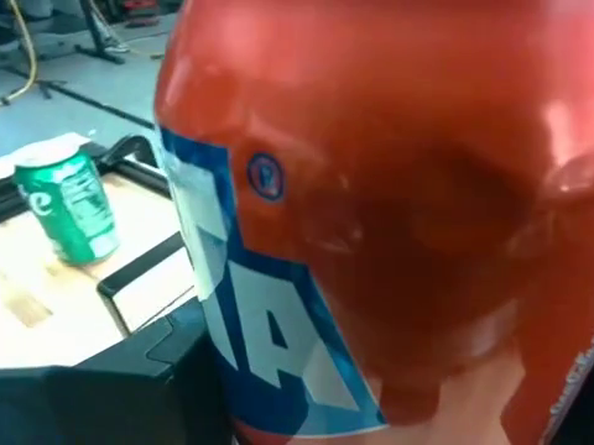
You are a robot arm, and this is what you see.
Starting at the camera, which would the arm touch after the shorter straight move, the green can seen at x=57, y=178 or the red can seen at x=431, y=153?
the red can
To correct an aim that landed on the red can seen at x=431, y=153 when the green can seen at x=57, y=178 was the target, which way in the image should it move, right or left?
left
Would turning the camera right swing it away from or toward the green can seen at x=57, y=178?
away from
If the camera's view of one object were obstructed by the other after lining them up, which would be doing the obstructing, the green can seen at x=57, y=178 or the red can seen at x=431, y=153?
the red can
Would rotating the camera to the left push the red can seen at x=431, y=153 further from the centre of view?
yes
